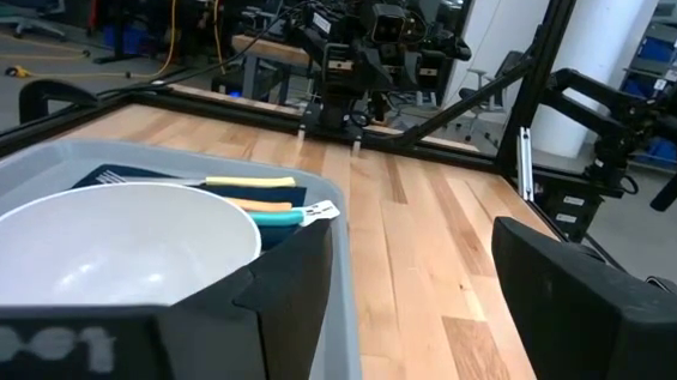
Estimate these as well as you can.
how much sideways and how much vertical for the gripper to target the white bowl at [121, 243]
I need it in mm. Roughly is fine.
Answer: left: 200 mm and down: 92 mm
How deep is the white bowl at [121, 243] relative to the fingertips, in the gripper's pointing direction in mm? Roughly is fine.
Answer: 148 mm
